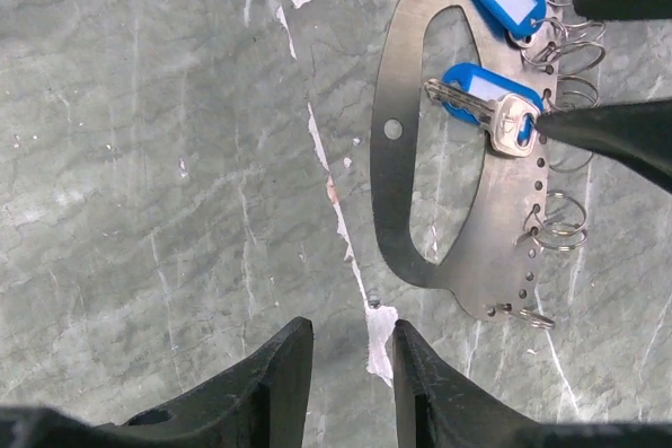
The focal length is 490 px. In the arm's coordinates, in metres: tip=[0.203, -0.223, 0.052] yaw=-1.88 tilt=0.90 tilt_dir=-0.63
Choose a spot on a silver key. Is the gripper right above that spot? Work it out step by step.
Silver key: pixel (500, 114)
Spot straight below the gripper: (315, 309)
Error right in the picture ≈ 0.074 m
Error up in the picture ≈ 0.078 m
Picture right, in the arm's axes = (cos(yaw), sin(yaw)) = (cos(-1.88), sin(-1.88)) = (-0.304, -0.953)
Picture up, in the arm's axes = (-sin(yaw), cos(yaw)) = (0.953, -0.304)
Move = error right × picture right + error up × picture up = 0.074 × (-0.304, -0.953) + 0.078 × (0.953, -0.304) = (0.052, -0.094) m
Target = tip + move = (0.203, -0.223) + (0.052, -0.094) = (0.255, -0.317) m
Length of the move = √(0.052² + (-0.094)²) = 0.107 m
Lined up (within 0.02 m)? 0.107 ≥ 0.02, so no
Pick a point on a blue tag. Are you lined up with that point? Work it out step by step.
Blue tag: pixel (486, 85)
Spot straight below the gripper: (315, 309)
Error right in the picture ≈ 0.068 m
Error up in the picture ≈ 0.090 m
Picture right, in the arm's axes = (cos(yaw), sin(yaw)) = (cos(-1.88), sin(-1.88)) = (-0.304, -0.953)
Picture up, in the arm's axes = (-sin(yaw), cos(yaw)) = (0.953, -0.304)
Move = error right × picture right + error up × picture up = 0.068 × (-0.304, -0.953) + 0.090 × (0.953, -0.304) = (0.065, -0.092) m
Target = tip + move = (0.203, -0.223) + (0.065, -0.092) = (0.268, -0.315) m
Length of the move = √(0.065² + (-0.092)²) = 0.113 m
Lined up (within 0.02 m)? 0.113 ≥ 0.02, so no
